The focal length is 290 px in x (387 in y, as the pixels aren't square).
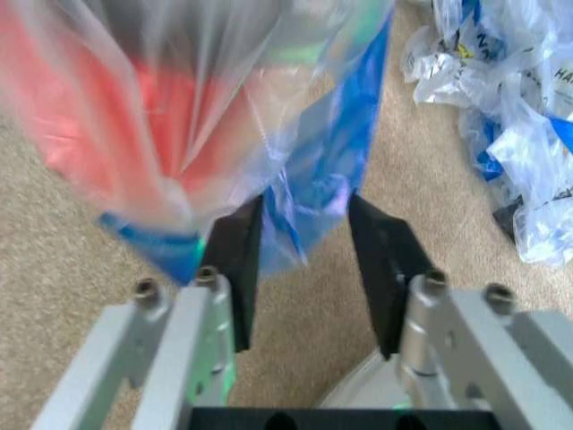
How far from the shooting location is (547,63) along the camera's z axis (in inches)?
20.33

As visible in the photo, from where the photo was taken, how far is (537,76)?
1.717 feet

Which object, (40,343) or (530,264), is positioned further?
(530,264)

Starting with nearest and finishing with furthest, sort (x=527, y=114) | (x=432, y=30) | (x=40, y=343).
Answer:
(x=40, y=343), (x=527, y=114), (x=432, y=30)

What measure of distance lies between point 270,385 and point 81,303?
24.5 centimetres

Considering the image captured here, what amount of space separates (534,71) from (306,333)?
540 millimetres

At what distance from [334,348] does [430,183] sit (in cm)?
32.2

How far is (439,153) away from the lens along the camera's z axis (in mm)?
594

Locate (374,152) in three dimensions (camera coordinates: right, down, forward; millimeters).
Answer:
(166, -90, 548)

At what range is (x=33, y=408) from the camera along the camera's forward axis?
307 mm

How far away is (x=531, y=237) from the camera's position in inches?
20.48

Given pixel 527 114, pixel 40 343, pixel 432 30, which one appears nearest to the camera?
pixel 40 343

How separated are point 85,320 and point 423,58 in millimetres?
652

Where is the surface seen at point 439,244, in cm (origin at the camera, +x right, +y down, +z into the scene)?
(28.0, 3.7, 53.3)

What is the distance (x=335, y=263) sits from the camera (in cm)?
45.4

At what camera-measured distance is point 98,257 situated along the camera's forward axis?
36.8cm

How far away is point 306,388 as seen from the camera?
0.390 meters

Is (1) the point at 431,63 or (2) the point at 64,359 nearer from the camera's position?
(2) the point at 64,359

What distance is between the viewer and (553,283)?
59.5 centimetres

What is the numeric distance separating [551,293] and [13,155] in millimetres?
930

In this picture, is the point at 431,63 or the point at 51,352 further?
the point at 431,63

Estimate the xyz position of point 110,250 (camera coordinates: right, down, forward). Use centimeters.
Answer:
(-22.7, 3.2, 37.3)
